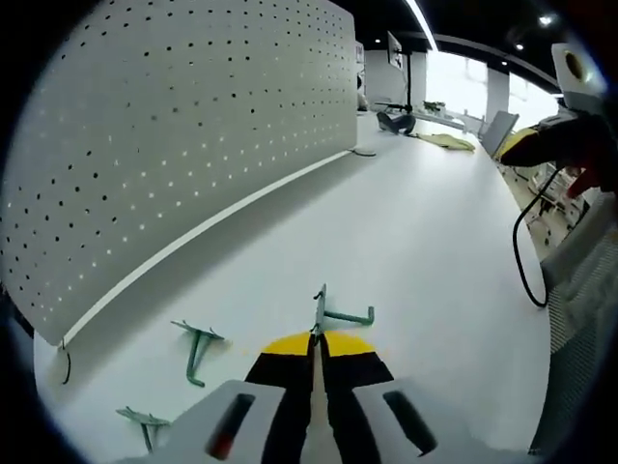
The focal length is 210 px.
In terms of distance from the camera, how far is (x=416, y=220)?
22.8 cm

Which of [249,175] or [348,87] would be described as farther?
[348,87]

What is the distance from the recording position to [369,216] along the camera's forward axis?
0.240 metres

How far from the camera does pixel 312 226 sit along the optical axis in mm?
228

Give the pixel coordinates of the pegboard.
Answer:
(174,135)

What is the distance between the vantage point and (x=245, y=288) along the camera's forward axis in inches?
6.46

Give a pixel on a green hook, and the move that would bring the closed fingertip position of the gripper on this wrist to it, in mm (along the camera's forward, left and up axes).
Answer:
(333, 313), offset (13, -16, -4)

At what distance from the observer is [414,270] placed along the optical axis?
170 mm

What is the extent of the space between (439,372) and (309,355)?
3.83 inches

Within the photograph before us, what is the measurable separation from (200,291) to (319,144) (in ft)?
1.046

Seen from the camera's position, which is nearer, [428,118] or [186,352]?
[186,352]

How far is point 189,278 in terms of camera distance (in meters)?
0.172

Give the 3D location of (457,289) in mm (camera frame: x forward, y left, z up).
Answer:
(146, -128, -47)

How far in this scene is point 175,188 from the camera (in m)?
0.184

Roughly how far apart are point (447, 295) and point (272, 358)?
0.491ft

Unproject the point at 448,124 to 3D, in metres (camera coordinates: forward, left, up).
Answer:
(2.207, -1.996, 1.672)

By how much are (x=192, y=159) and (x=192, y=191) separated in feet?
0.124

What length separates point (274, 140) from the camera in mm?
273

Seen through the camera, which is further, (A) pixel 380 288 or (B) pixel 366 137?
(B) pixel 366 137
